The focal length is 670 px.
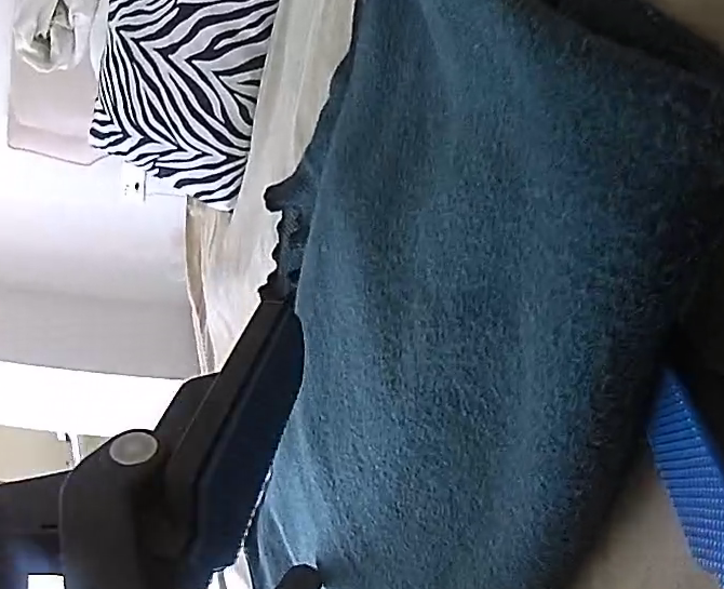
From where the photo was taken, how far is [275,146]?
1.942 ft

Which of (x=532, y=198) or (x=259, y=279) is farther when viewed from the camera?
(x=259, y=279)

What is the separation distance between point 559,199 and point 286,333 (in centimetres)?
6.0

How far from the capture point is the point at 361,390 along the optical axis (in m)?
0.253

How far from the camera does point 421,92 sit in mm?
214

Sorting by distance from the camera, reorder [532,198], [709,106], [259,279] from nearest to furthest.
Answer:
[709,106] < [532,198] < [259,279]

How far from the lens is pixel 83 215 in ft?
7.446

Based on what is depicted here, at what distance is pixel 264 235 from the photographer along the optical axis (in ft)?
1.917

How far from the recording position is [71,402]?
2.314m

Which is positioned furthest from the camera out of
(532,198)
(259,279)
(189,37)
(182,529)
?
(189,37)

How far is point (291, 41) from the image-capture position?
0.560 metres

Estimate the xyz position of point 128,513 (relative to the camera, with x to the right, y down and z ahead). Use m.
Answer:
(-0.028, 0.027, 0.074)

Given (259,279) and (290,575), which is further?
(259,279)

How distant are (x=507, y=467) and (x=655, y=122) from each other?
0.320ft

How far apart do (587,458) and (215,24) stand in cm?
74.5

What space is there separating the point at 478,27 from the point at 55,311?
2.543 meters

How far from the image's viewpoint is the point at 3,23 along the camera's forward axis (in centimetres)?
177.7

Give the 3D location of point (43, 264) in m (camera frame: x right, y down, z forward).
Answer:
(-1.221, -0.060, 2.374)

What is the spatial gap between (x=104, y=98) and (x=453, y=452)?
2.809ft

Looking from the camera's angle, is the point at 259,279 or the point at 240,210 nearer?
the point at 259,279

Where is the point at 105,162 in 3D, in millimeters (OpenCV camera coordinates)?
(-885, -409, 2148)

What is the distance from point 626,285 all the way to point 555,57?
1.96 inches

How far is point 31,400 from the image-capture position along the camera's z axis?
227.9 cm
